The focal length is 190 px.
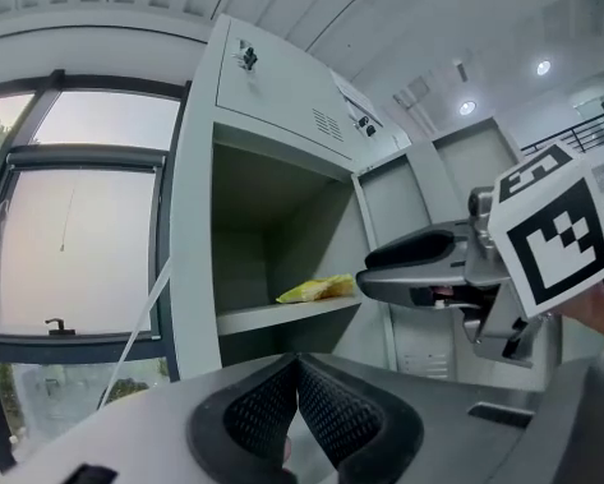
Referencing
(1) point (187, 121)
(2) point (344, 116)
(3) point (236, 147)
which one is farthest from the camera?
(2) point (344, 116)

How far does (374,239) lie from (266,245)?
0.400 metres

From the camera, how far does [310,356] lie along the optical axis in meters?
0.093

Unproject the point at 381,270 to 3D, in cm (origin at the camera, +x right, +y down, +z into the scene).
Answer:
(7.0, 2.4, 16.2)

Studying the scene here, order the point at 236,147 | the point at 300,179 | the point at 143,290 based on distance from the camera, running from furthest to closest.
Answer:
the point at 143,290, the point at 300,179, the point at 236,147

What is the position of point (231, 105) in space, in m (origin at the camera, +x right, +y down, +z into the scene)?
(-0.087, -0.176, 0.213)

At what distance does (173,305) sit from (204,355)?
0.143 feet

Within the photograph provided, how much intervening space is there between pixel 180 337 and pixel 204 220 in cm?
9.5

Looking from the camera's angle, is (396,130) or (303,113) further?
(396,130)

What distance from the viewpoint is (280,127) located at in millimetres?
253

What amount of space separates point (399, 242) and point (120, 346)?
2.858 feet

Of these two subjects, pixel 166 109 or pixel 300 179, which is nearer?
pixel 300 179

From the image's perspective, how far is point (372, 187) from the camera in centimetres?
32.3

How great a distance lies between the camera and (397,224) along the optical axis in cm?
28.7

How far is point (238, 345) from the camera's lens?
48.6cm

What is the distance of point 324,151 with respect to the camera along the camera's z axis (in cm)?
30.1

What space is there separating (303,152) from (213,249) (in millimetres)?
401

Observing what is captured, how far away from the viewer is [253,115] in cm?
22.8

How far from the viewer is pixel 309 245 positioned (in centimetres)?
45.6

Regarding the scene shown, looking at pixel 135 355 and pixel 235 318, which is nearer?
pixel 235 318

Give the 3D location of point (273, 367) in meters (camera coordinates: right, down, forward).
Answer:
(-0.014, 0.062, 0.084)

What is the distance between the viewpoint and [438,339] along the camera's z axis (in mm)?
219

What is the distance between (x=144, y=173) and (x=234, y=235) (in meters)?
0.620
